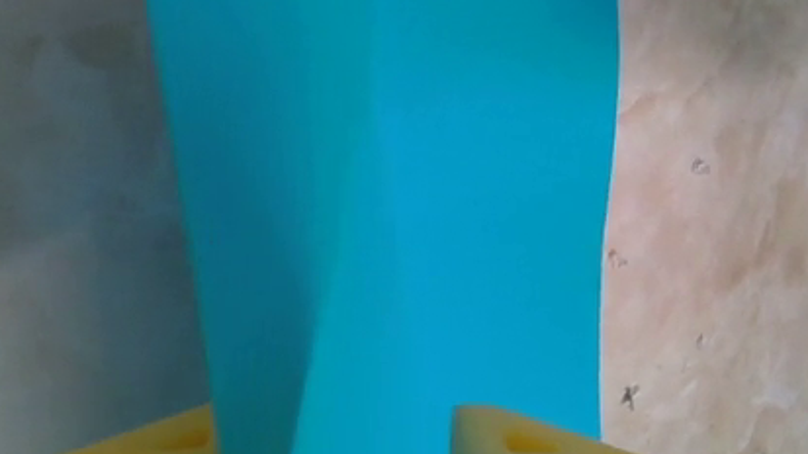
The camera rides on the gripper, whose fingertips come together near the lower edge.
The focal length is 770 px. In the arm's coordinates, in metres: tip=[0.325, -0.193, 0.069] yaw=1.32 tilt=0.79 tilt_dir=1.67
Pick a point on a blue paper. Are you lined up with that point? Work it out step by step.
Blue paper: pixel (390, 53)
Going straight down, the gripper lands at: (145, 308)
Error right in the image: about 0.051 m
Error up in the image: about 0.042 m
Image right, in the arm's axes = (cos(yaw), sin(yaw)) = (cos(1.32), sin(1.32)) = (0.248, 0.969)
Image up, in the arm's axes = (-sin(yaw), cos(yaw)) = (-0.969, 0.248)
Move = error right * image right + error up * image up = 0.051 * (0.248, 0.969) + 0.042 * (-0.969, 0.248) = (-0.028, 0.060) m
Target = tip + move = (0.325, -0.193) + (-0.028, 0.060) = (0.297, -0.133) m
Length of the move = sqrt((-0.028)^2 + 0.060^2) = 0.066 m
Lined up (within 0.02 m)? 0.066 >= 0.02, so no
